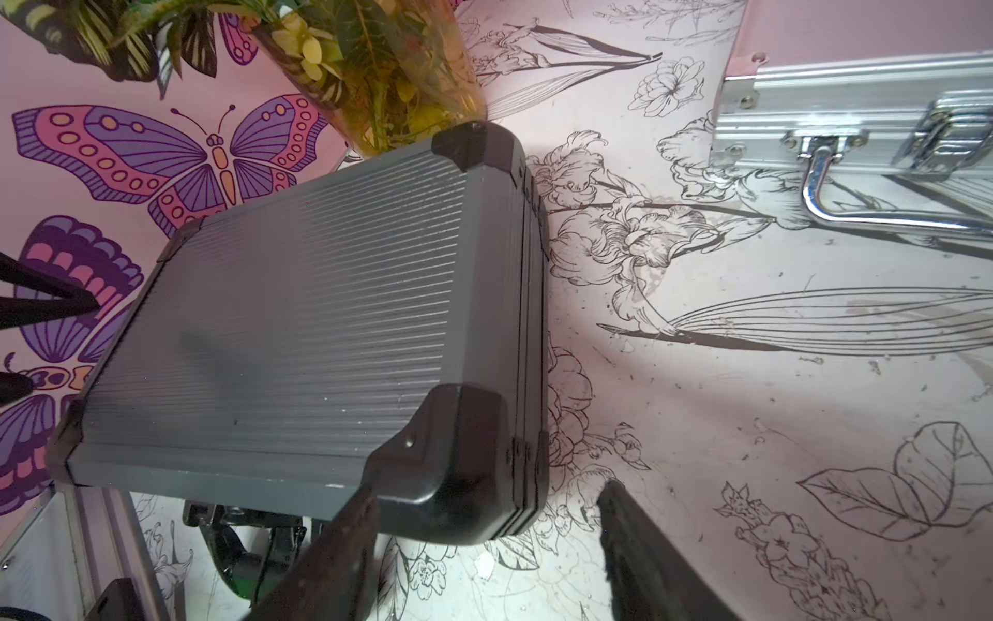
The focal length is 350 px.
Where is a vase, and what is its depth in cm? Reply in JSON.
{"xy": [374, 59], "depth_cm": 28.3}
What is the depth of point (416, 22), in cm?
27.7
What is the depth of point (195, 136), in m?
0.413
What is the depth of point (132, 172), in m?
0.382
